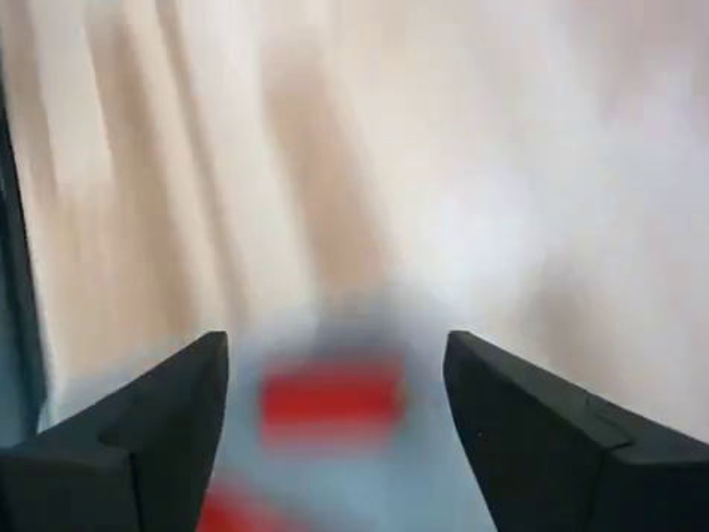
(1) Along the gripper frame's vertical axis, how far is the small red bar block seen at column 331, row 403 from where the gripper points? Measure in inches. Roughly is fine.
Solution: 3 inches down
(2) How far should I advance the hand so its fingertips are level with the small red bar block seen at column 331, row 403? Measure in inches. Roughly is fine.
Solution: 3 inches
